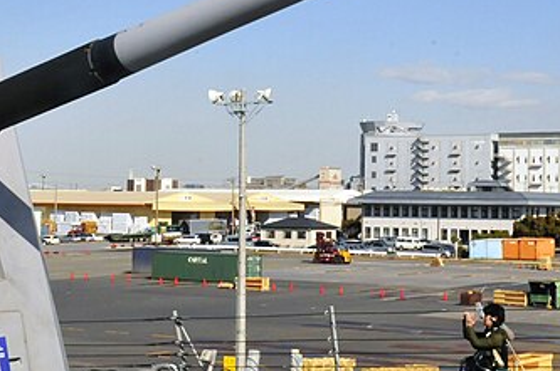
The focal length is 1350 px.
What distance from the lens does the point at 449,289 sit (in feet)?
182

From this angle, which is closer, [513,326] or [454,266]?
[513,326]

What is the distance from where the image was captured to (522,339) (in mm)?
34837

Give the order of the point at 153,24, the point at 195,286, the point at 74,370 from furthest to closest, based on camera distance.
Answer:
the point at 195,286 > the point at 74,370 > the point at 153,24

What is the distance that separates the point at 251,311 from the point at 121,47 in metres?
39.3

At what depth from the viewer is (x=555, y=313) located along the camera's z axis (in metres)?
45.1

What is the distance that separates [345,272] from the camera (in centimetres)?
6874

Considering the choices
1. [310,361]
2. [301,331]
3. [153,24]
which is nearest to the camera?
[153,24]

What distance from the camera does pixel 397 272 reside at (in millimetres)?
67712

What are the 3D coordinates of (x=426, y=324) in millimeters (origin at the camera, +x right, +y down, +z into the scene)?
(4279, 4074, 39459)

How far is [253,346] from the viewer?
111 feet

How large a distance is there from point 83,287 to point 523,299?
61.8 feet

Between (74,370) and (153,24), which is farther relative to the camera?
(74,370)

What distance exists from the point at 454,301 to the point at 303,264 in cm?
2882

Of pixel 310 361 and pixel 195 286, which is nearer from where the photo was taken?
pixel 310 361

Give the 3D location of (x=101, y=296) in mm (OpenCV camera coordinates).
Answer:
(-6757, 4201, 52437)

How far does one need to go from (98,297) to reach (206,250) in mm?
14468

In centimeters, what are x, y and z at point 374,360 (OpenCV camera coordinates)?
(207, 382, 2966)

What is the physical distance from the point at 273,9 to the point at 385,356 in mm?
24924

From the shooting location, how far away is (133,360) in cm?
2987

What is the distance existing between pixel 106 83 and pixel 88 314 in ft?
124

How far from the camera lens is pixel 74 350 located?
3252cm

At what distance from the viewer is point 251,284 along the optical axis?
5727 centimetres
